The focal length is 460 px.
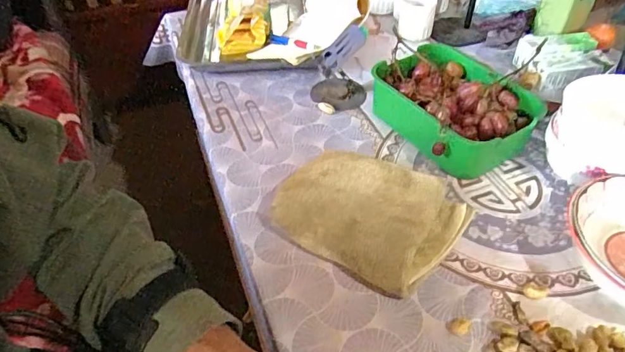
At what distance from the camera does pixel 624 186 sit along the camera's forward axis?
1.722 feet

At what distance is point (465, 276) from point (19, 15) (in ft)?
3.728

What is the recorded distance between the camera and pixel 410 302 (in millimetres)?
481

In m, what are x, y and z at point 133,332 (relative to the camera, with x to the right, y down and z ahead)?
(-0.123, 0.108, 0.316)

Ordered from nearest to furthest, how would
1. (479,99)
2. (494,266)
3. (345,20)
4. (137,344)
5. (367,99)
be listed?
(137,344)
(494,266)
(479,99)
(367,99)
(345,20)

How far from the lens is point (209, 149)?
0.657 m

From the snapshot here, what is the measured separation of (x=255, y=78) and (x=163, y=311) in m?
0.526

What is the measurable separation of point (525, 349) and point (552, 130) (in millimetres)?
282

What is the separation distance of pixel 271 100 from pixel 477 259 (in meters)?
0.397

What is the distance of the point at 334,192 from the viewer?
547mm

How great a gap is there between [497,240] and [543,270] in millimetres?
57

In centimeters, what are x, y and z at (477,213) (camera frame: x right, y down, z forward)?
(20.6, 4.7, 57.1)

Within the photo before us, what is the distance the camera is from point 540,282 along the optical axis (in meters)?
0.498

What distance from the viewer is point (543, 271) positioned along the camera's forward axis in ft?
1.663

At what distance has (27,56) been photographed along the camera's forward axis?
0.974 metres

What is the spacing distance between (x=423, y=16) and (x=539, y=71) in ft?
0.750

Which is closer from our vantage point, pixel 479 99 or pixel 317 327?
pixel 317 327

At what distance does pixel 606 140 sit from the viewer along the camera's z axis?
55.8cm

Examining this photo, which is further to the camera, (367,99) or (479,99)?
(367,99)

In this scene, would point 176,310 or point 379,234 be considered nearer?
point 176,310

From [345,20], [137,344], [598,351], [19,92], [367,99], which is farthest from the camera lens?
[19,92]

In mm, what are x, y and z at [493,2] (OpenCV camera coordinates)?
(351, -335, 889)

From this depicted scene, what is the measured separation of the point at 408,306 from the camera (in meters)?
0.480
